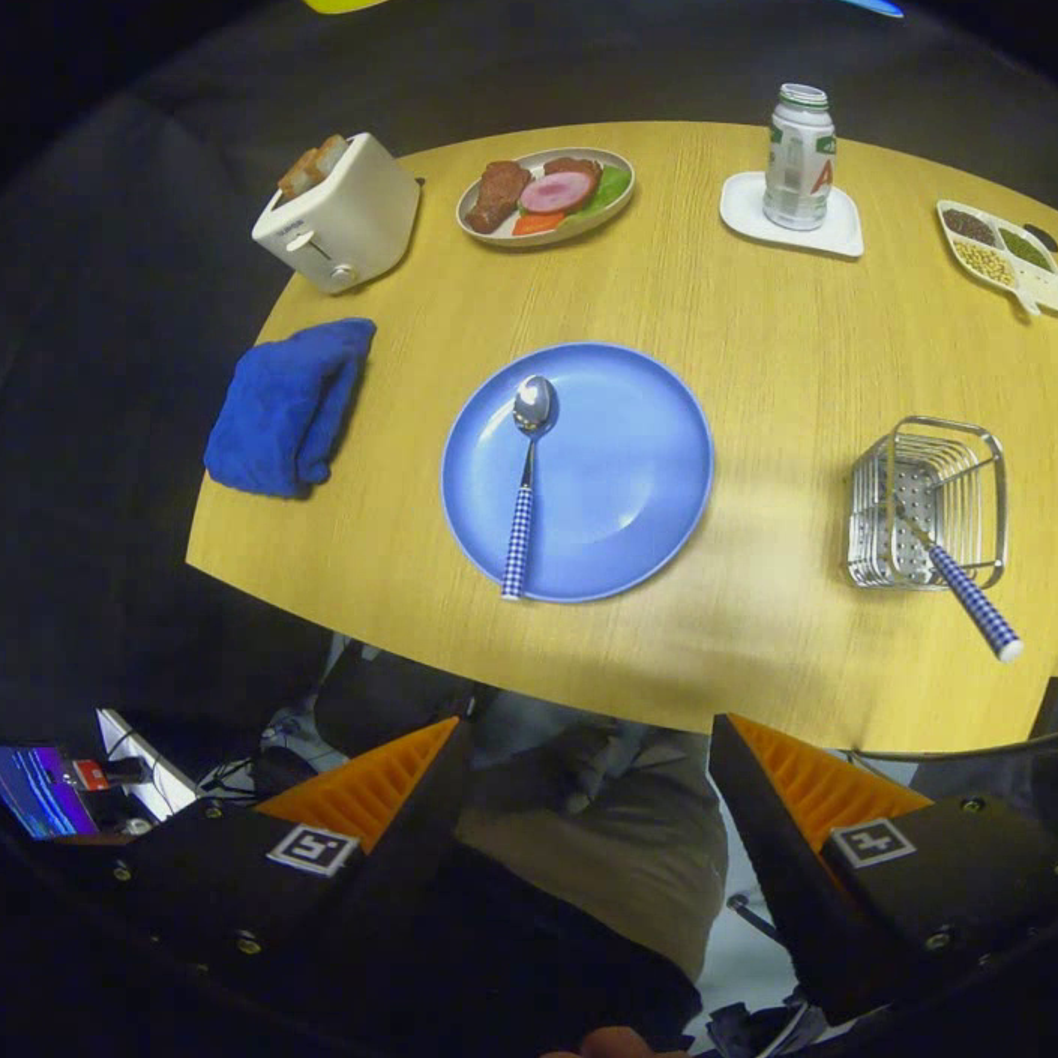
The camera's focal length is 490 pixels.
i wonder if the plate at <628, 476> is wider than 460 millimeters No
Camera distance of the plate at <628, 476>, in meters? ~0.351 meters
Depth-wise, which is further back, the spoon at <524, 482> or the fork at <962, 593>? The spoon
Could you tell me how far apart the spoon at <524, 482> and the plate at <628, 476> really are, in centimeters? ~7.5 centimeters
